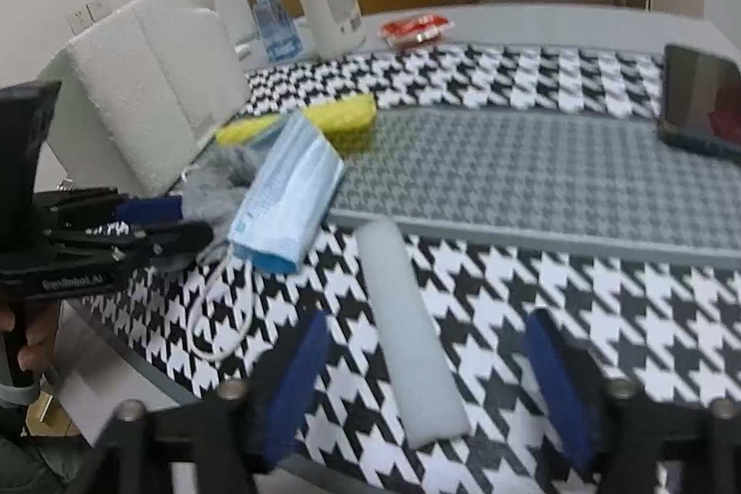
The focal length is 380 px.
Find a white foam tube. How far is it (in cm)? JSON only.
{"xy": [429, 405], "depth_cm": 12.3}
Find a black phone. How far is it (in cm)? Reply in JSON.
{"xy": [705, 116], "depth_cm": 20.0}
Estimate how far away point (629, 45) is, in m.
0.313
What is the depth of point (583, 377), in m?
0.074
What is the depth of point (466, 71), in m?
0.314
